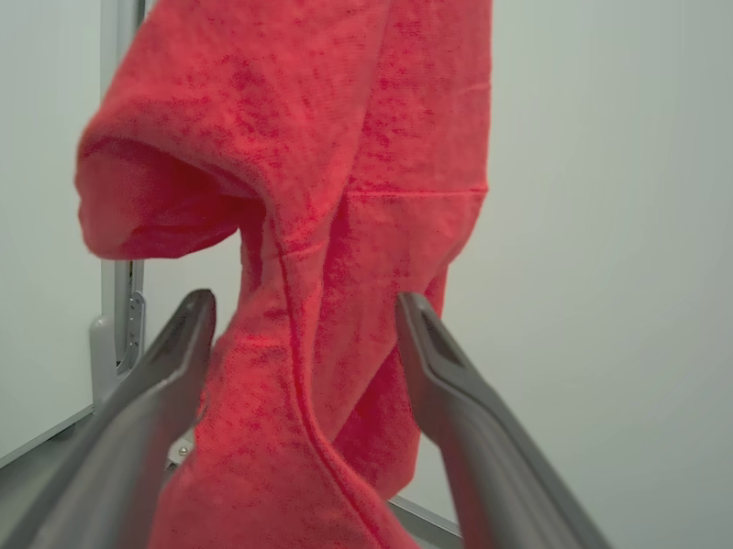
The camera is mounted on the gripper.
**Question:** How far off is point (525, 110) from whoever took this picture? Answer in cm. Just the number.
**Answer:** 53.5

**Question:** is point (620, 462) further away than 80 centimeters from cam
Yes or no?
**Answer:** No.

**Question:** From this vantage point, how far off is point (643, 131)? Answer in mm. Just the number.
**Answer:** 512

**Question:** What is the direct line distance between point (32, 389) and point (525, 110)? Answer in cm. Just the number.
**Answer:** 76.9

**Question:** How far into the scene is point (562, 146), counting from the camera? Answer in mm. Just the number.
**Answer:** 536

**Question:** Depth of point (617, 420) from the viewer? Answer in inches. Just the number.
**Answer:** 23.6

